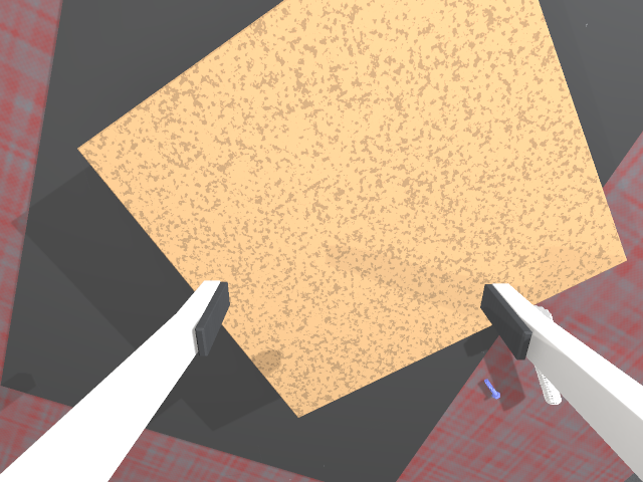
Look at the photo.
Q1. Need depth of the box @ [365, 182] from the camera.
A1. 161 millimetres

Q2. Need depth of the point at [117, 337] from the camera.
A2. 241 millimetres

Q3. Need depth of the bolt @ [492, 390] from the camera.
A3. 257 millimetres

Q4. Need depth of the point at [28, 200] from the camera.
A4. 211 millimetres

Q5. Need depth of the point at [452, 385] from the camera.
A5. 257 millimetres

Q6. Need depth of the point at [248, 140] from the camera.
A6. 154 millimetres

